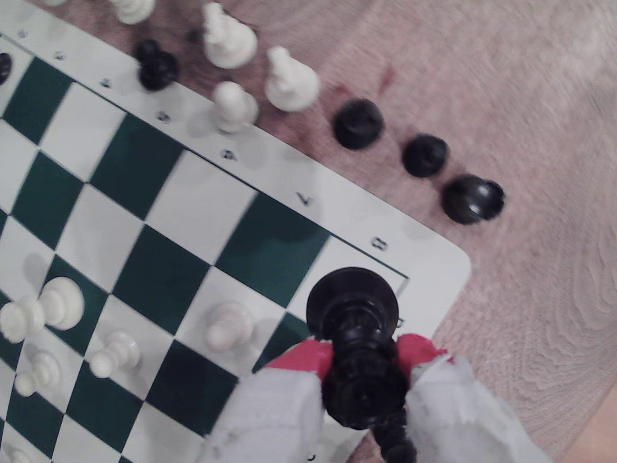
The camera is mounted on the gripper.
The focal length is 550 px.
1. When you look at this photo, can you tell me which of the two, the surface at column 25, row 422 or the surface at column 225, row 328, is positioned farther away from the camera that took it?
the surface at column 25, row 422
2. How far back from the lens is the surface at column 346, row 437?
22.8 cm
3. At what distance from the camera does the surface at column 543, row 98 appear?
21.6 cm
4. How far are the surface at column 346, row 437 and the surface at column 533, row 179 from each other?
14.1 cm
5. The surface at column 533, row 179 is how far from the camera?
21.8 cm
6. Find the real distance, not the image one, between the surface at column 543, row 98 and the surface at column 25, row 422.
31.3 cm
